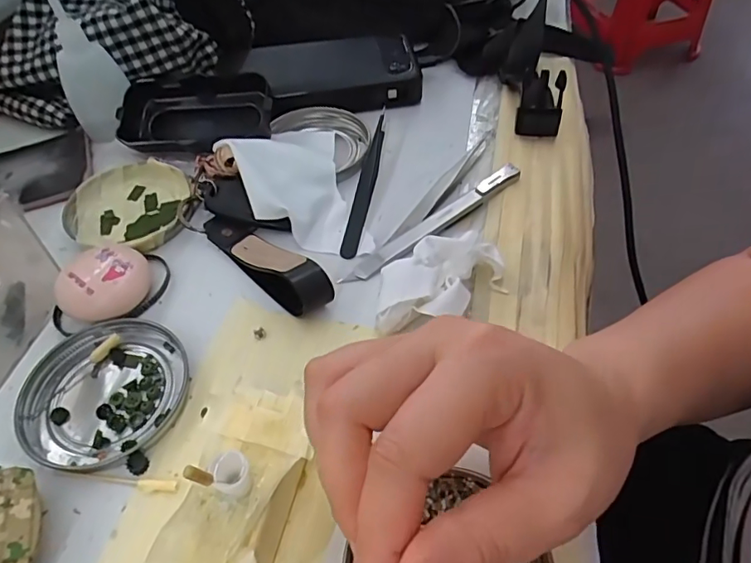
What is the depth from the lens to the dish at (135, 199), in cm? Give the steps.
Opposite edges: (71, 195), (191, 195)
Actual size across the view ≈ 7.8 cm
Apparent size = 191 − 71 = 120 px
Focal length ≈ 530 px
Depth = focal length × actual size ÷ apparent size = 530 × 7.8 ÷ 120 = 34.5 cm
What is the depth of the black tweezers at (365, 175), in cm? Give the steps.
Opposite edges: (384, 110), (346, 259)
Actual size across the view ≈ 10.2 cm
Apparent size = √((384 − 346)² + (259 − 110)²) = 154 px
Depth = focal length × actual size ÷ apparent size = 530 × 10.2 ÷ 154 = 35.1 cm
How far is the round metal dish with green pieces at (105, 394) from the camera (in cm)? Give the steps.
Opposite edges: (17, 395), (187, 395)
Actual size across the view ≈ 8.4 cm
Apparent size = 187 − 17 = 170 px
Depth = focal length × actual size ÷ apparent size = 530 × 8.4 ÷ 170 = 26.2 cm
